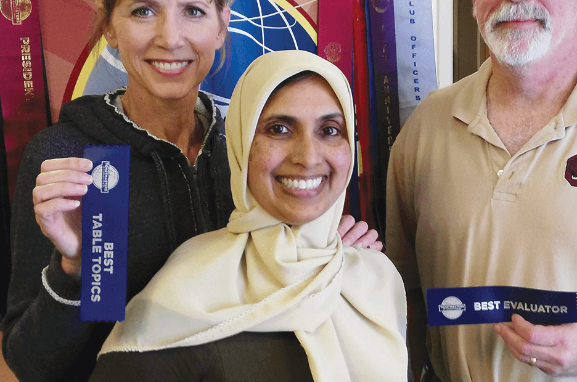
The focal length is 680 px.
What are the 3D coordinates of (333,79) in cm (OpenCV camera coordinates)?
(8, -20, 123)

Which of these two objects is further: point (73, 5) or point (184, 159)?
point (73, 5)

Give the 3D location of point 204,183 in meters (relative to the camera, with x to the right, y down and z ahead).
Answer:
(-0.19, -0.02, 1.57)

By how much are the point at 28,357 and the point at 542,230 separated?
1125 mm

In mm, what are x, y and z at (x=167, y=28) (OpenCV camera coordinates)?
(-271, -368, 1529)

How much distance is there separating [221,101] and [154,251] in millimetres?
597

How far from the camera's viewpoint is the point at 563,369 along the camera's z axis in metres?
1.39

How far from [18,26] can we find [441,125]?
1155 mm

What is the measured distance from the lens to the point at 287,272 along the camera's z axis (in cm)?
120

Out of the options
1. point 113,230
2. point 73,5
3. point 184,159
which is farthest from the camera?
point 73,5

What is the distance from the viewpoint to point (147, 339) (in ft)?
3.75

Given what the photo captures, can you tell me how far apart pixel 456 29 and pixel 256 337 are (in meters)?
8.30

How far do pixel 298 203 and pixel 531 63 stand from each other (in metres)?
0.77

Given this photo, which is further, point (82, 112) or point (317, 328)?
point (82, 112)

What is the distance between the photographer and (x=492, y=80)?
1755 millimetres

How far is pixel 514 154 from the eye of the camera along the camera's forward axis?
5.28 feet

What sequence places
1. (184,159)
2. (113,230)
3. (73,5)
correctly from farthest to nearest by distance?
(73,5) → (184,159) → (113,230)

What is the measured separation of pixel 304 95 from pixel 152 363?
52 cm

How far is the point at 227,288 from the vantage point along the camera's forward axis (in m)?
1.20

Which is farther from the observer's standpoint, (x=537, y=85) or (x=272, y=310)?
(x=537, y=85)

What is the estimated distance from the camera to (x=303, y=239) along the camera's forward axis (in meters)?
1.26

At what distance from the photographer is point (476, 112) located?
171cm

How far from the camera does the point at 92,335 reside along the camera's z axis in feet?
4.63
